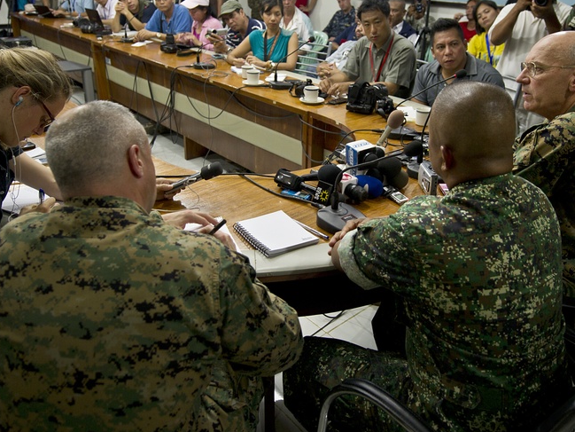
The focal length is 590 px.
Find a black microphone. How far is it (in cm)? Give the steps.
Pixel: (338, 208)
Endpoints: (326, 231), (375, 158)
Size in the image = √((375 − 326)² + (231 − 158)²) = 88 px
Real size ≈ 19.0 cm
Depth = focal length × real size / size in the image = 590 × 19.0 / 88 = 127.4 cm
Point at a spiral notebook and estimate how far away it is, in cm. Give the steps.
Pixel: (274, 233)
Endpoints: (235, 228), (317, 239)
Size in the image = √((317 − 235)² + (239 − 228)²) = 83 px
Real size ≈ 17.3 cm
Depth = focal length × real size / size in the image = 590 × 17.3 / 83 = 123.0 cm
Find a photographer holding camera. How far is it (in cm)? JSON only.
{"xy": [529, 23], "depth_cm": 244.6}
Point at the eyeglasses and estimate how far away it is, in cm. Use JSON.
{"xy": [542, 68], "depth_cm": 129.2}
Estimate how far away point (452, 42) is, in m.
2.02
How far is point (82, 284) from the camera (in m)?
0.74
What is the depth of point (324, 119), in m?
2.02
